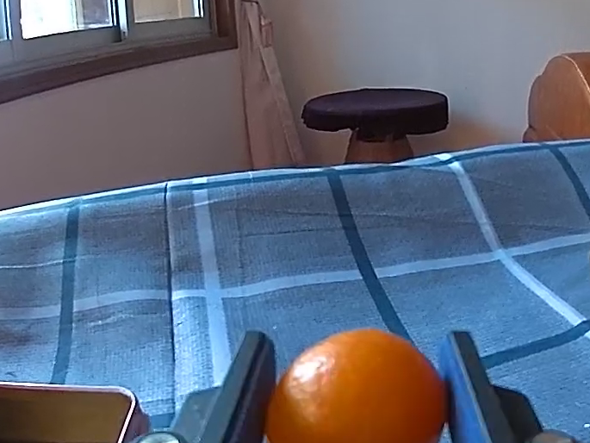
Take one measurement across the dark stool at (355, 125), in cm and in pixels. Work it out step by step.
True size ≈ 56.7 cm
Edges: (306, 125), (446, 125)
Size in the image = 446 − 306 = 140 px
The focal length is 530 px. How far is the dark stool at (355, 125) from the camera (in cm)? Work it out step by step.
Depth = focal length × true size ÷ size in the image = 530 × 56.7 ÷ 140 = 214.7 cm
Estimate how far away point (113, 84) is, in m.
1.540
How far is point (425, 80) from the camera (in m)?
2.461
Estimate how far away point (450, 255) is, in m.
0.380
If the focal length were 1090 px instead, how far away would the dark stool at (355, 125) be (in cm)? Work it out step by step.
Depth = focal length × true size ÷ size in the image = 1090 × 56.7 ÷ 140 = 441.4 cm
